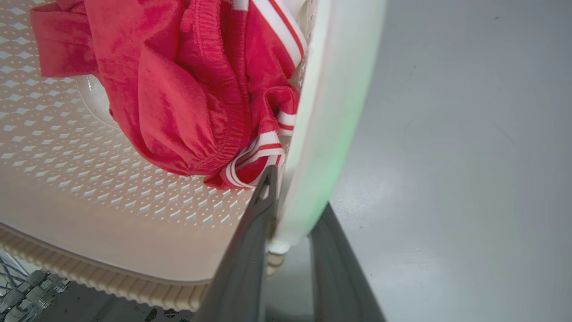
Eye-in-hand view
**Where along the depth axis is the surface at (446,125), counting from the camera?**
about 0.213 meters

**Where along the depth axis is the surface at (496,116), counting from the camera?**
about 0.201 meters

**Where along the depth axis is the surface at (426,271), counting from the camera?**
about 0.280 meters

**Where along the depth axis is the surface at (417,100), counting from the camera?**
about 0.209 meters

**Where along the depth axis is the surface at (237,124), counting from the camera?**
about 0.157 meters

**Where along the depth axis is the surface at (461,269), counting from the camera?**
about 0.269 meters

